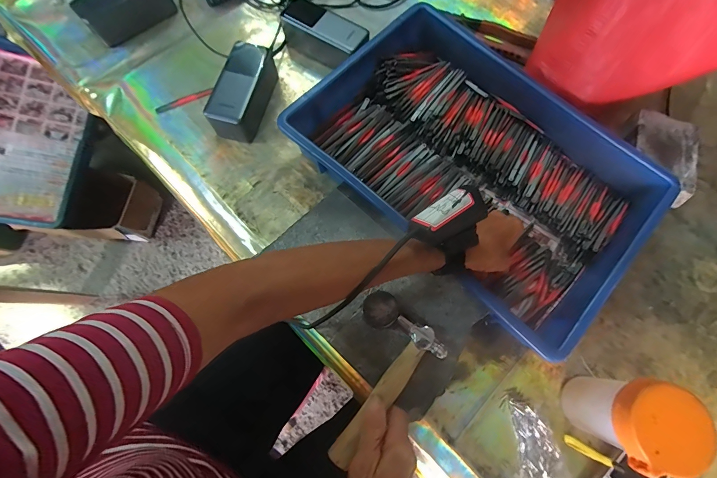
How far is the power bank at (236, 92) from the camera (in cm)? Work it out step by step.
Endpoints: (260, 45), (224, 138)
Physical span ≈ 13.9 cm
Span in pixels = √((260 - 224)² + (138 - 45)²) = 100 px
Focal length ≈ 340 px
Distance from the camera = focal length · physical span / span in pixels = 340 · 13.9 / 100 = 47.3 cm
